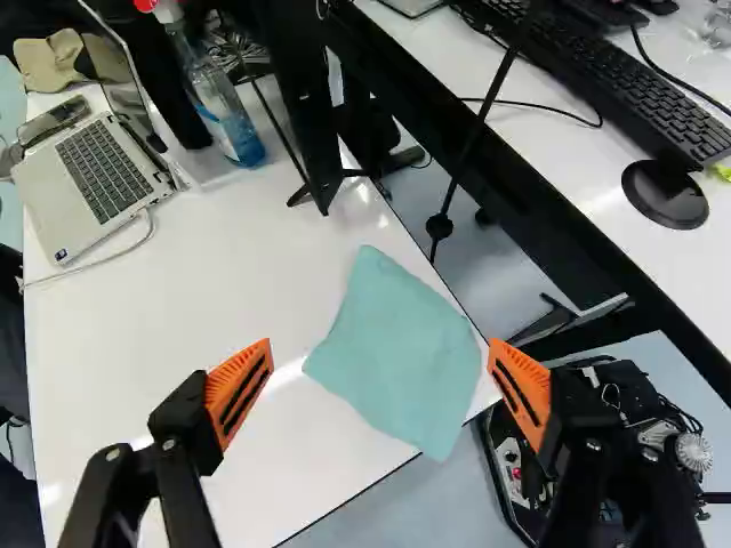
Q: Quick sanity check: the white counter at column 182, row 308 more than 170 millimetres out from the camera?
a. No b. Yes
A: b. Yes
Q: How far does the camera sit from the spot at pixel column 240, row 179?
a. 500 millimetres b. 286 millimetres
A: a. 500 millimetres
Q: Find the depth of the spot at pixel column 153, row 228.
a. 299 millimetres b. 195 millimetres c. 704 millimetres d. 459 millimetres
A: d. 459 millimetres
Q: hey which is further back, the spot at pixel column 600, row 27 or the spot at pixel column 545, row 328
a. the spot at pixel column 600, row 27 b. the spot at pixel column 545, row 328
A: b. the spot at pixel column 545, row 328
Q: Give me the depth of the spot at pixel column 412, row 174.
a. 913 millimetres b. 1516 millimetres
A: b. 1516 millimetres
